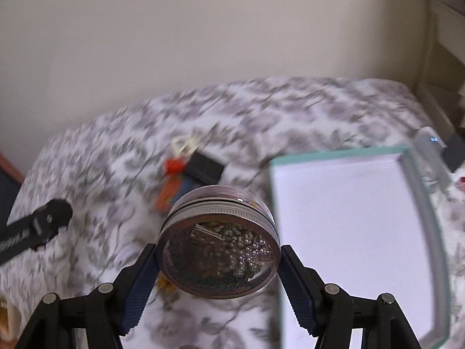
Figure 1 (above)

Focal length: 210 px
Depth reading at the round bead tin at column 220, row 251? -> 0.101 m
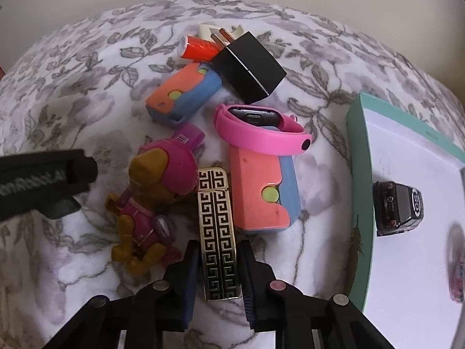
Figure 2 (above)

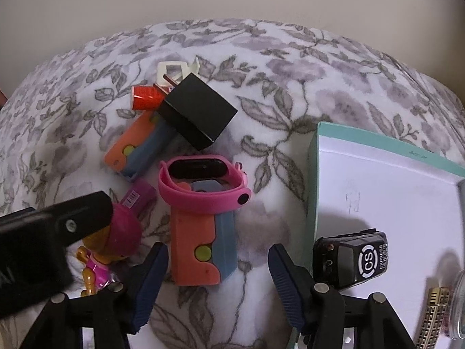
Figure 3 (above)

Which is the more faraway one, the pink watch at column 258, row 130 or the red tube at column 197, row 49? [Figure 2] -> The red tube
